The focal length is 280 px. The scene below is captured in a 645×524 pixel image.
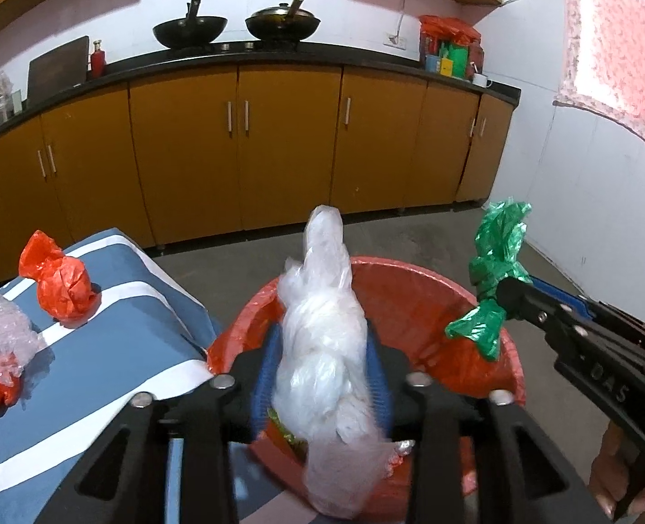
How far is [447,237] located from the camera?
1304mm

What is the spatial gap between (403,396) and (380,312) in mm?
294

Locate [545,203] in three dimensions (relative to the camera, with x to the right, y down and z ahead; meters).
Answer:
(1.267, -0.324, 1.184)

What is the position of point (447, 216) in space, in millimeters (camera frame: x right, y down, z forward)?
(716, -256, 1474)

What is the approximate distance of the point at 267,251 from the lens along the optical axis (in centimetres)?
113.6

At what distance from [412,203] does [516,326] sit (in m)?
0.798

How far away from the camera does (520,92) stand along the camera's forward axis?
3.603 feet

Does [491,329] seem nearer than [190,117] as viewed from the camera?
Yes

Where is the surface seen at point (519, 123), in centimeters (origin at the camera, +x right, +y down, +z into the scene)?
(116.5, -81.3, 119.1)

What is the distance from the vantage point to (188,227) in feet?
3.322

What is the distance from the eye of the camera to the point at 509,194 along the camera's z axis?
141.0 cm

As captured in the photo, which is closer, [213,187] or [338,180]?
[213,187]

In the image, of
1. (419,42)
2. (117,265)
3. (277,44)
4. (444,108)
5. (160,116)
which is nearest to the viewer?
(117,265)

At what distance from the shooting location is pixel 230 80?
735 millimetres

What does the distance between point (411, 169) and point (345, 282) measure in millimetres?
1246

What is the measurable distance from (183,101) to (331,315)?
931mm

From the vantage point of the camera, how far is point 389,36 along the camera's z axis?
123.0cm

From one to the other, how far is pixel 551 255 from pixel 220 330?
1.681 m

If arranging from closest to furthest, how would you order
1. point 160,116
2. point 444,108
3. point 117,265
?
point 117,265, point 160,116, point 444,108

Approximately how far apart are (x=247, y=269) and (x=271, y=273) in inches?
3.86

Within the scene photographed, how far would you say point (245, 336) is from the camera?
8.90 inches

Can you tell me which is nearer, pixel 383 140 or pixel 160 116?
pixel 160 116

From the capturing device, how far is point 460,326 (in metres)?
0.147
